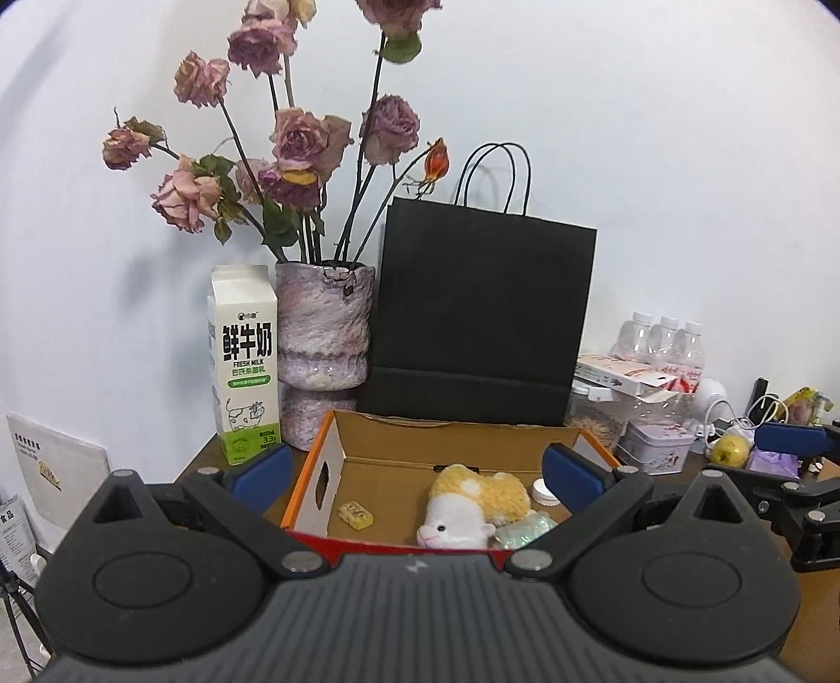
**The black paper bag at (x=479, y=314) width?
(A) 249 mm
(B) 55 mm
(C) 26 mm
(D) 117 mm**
(A) 249 mm

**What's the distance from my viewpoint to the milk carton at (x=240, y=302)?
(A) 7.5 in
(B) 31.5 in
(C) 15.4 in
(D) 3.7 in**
(C) 15.4 in

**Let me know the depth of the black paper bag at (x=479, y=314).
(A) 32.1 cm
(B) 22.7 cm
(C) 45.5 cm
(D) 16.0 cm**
(C) 45.5 cm

